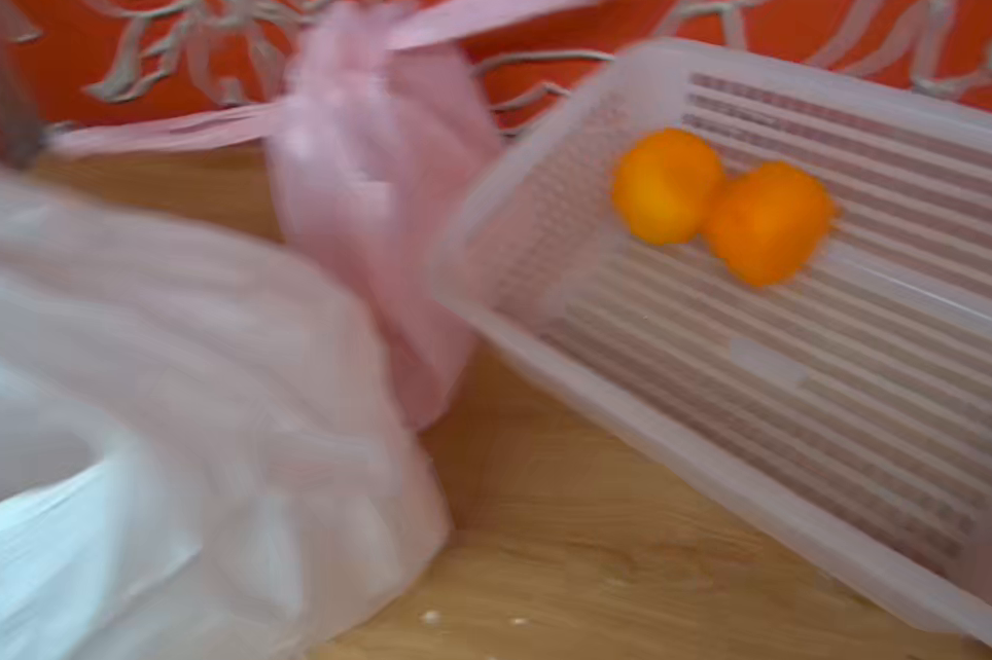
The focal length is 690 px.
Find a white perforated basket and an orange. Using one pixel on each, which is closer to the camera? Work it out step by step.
White perforated basket: pixel (985, 410), depth ≈ 39.5 cm
Orange: pixel (663, 183), depth ≈ 46.7 cm
Compare the depths: 39.5 < 46.7
Closer to the camera: white perforated basket
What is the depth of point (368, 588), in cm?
33.8
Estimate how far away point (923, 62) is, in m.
0.517
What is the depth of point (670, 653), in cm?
36.3
